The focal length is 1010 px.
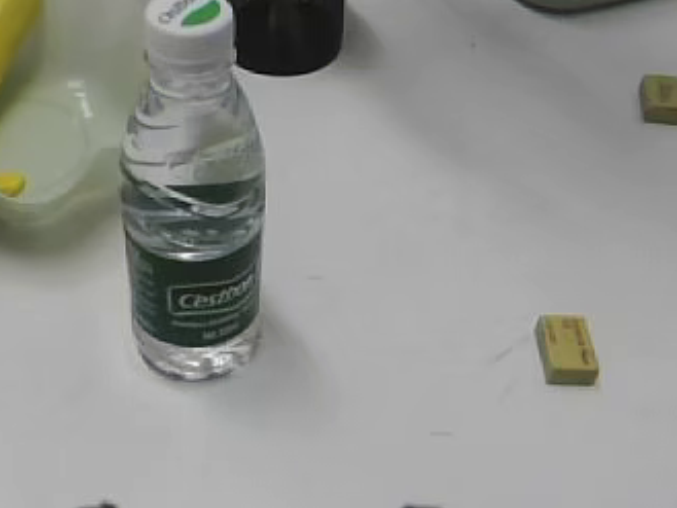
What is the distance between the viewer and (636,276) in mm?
524

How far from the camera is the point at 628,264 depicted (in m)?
0.530

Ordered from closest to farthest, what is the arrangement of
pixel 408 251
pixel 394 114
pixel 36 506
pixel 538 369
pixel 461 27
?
pixel 36 506 < pixel 538 369 < pixel 408 251 < pixel 394 114 < pixel 461 27

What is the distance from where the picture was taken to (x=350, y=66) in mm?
645

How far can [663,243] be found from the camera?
54.3 centimetres

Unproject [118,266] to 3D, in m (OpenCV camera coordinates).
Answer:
(-0.111, 0.006, 0.502)

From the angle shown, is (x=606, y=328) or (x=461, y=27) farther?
(x=461, y=27)

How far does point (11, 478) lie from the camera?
0.407m

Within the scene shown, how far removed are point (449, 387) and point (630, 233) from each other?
0.150 meters

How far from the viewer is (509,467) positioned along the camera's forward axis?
433 mm

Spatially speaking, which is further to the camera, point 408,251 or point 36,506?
point 408,251

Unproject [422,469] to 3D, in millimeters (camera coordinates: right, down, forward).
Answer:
(35, 91, 428)

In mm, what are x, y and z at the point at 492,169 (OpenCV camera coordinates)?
(85, -47, 579)

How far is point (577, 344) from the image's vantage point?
0.474 m

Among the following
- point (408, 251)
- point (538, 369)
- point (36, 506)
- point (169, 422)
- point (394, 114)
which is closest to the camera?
point (36, 506)

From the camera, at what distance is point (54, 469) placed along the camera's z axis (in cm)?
41.2

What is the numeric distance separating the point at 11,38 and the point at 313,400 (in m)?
0.289

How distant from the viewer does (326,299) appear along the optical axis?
0.497 m

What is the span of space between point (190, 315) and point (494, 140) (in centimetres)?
25.3

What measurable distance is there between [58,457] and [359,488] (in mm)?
127

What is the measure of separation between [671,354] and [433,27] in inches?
11.50

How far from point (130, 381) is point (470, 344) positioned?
15.9 cm
